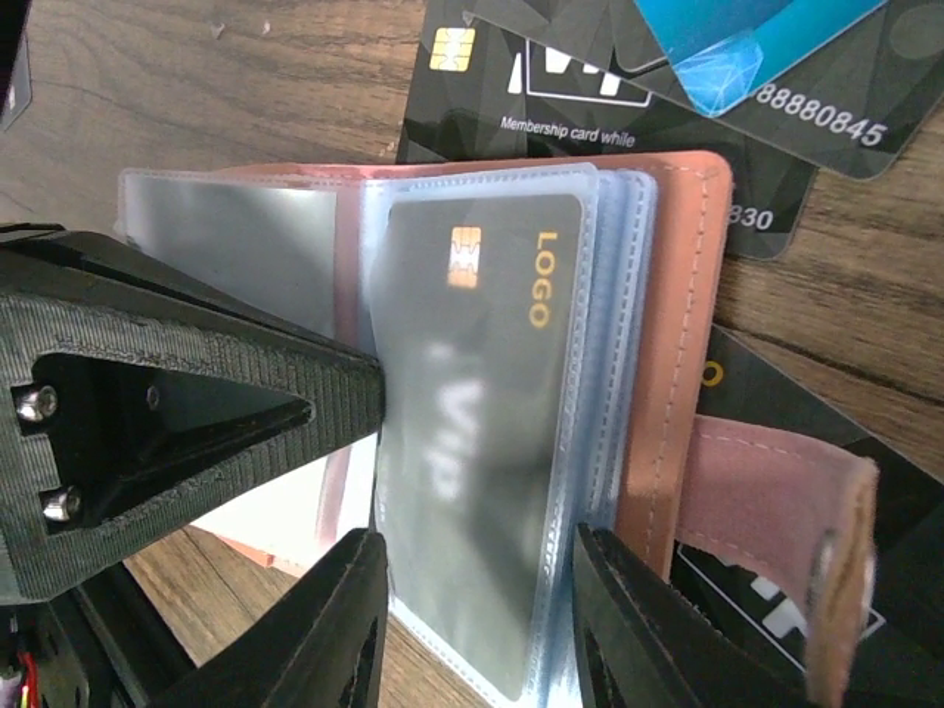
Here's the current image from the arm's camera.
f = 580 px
**With the photo rotated by one half turn, is the black VIP card located at (493, 95) to the right or left of the blue card located at (726, 47)?**
Right.

**Should the gripper head right in the camera's view if it wants to get sideways closer to the black credit card located at (847, 109)?**
Yes.

**Does the black credit card located at (847, 109) come before or after the image centre in a right-to-left scan?**
Before.

**Which half of the photo would you search to find the blue card located at (726, 47), right or left?**
Right.

